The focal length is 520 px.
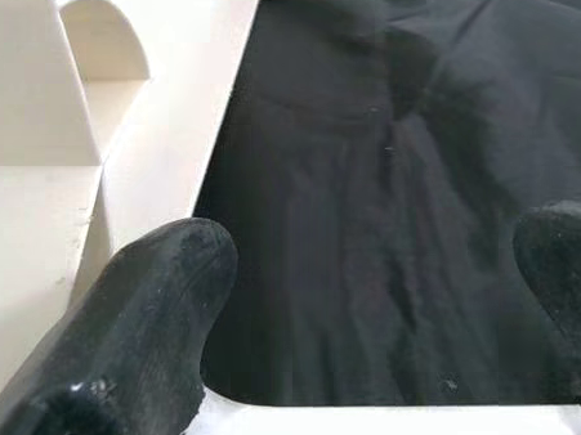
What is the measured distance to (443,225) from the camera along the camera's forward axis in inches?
6.70

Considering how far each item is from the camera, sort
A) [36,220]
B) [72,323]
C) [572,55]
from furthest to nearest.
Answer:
[572,55] → [36,220] → [72,323]

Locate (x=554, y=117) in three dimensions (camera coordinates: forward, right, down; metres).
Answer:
(0.225, 0.121, -0.045)

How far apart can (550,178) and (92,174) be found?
162 mm

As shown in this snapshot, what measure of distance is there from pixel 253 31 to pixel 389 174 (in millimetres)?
172

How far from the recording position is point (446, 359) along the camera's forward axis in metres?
0.13

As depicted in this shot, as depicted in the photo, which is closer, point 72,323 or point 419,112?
point 72,323

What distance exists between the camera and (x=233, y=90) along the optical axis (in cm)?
25.0

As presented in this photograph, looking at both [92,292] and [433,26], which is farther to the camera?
[433,26]

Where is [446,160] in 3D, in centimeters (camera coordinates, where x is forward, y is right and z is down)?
(20.0, 6.2, -2.3)

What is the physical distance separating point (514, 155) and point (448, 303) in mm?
89

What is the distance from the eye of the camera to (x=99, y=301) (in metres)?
0.07

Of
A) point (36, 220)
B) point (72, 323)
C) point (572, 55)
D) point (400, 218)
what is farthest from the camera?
point (572, 55)

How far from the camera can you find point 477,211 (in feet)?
0.57

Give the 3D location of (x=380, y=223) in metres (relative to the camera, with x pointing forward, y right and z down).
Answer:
(0.171, 0.030, 0.002)

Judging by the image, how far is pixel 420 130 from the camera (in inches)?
8.59

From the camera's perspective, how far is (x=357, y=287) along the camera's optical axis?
0.15m

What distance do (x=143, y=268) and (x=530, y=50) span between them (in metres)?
0.28

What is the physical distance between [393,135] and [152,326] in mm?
165

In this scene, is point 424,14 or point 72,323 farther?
point 424,14

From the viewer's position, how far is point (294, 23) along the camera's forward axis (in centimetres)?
32.7

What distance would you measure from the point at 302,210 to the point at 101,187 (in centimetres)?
8.4

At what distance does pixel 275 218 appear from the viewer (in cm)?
17.5
